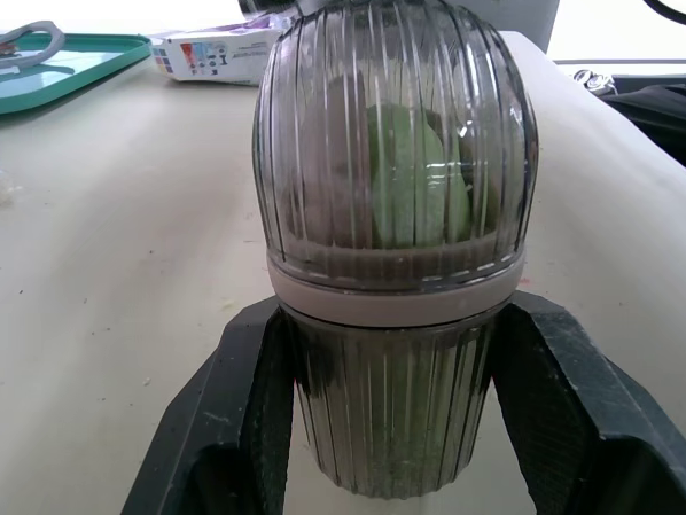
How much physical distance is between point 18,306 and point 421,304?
18.6 cm

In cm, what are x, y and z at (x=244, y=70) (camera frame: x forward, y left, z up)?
(39.6, 8.5, 16.2)

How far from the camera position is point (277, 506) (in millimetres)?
68

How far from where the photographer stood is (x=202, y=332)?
6.62 inches

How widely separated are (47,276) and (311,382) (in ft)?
0.552

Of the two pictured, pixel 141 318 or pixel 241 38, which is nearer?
pixel 141 318

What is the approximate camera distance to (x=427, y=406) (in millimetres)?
79

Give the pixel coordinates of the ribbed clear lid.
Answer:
(390, 119)

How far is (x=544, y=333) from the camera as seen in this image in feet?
0.221

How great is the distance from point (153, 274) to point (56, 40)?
0.412 m

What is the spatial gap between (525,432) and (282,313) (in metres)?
0.044

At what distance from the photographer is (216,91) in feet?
1.281

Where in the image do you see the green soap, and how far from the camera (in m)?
(407,172), 0.062 m

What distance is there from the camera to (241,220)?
8.87 inches

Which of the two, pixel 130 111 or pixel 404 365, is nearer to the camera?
pixel 404 365

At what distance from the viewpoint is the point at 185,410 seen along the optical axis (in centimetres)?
6.1

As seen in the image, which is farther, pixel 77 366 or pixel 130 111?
pixel 130 111

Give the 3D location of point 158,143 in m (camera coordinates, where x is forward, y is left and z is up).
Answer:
(0.305, 0.123, 0.076)

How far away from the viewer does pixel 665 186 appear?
0.811 feet
